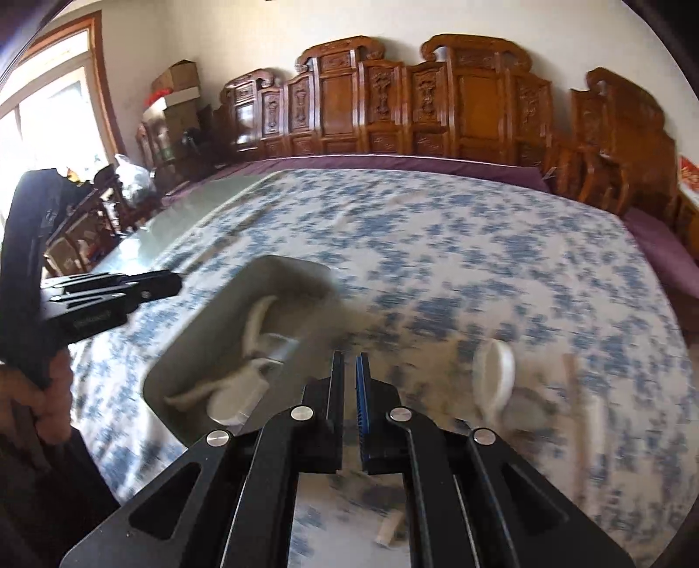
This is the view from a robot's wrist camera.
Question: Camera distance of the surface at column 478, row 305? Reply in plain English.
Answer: 10.7in or so.

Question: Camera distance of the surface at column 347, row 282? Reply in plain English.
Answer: 13.0in or so.

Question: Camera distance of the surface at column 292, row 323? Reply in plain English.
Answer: 11.4in or so.

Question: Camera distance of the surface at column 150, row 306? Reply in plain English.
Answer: 14.1in or so.

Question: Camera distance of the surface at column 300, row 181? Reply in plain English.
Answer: 25.7in or so.

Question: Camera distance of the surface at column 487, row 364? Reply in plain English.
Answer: 8.1in or so.

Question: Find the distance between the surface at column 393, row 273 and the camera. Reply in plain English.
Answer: It's roughly 13.0in from the lens.

